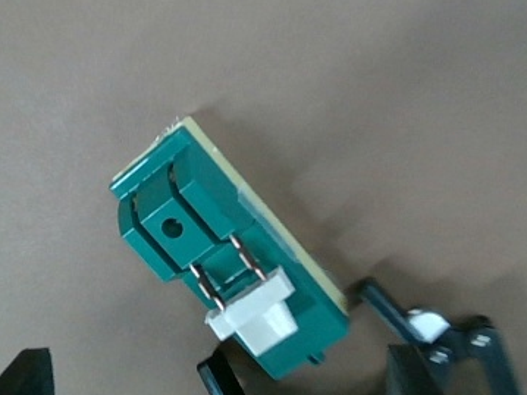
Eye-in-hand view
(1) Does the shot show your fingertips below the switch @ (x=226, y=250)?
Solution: Yes.
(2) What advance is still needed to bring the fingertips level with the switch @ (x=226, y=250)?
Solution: That'd be 8.0cm.
